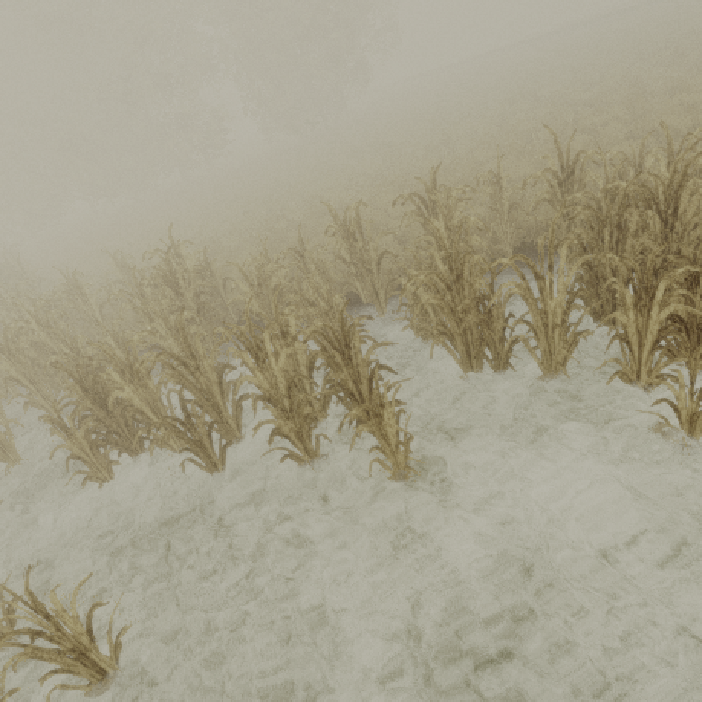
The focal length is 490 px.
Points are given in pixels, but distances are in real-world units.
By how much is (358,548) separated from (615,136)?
1051cm

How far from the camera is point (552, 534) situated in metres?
4.18

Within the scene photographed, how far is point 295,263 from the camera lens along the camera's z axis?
7.89m

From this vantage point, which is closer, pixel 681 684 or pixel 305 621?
pixel 681 684

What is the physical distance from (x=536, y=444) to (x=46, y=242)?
33.7m

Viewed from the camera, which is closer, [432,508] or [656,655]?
[656,655]

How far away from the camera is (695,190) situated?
461 cm

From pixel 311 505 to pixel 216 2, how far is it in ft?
108

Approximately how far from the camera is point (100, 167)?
28524 millimetres

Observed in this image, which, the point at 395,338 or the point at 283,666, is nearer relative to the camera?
the point at 283,666

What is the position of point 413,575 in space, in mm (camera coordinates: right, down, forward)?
(543, 1956, 4238)

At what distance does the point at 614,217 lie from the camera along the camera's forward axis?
234 inches

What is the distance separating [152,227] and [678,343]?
2075cm

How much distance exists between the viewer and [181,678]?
13.4 feet

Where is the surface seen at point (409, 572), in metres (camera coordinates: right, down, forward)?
(0.51, 1.95, 4.27)

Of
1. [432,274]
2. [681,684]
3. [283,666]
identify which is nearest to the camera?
[681,684]

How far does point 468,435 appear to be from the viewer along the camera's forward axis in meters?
5.37

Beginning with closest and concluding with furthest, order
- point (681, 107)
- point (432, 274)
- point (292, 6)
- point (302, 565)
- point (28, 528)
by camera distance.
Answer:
point (302, 565) → point (432, 274) → point (28, 528) → point (681, 107) → point (292, 6)

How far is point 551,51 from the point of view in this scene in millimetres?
31475

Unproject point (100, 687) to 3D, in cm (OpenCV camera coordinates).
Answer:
(-203, 272, 391)

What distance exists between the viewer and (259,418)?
22.3 ft

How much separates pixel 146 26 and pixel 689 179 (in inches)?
1091

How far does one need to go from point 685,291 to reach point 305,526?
419 centimetres
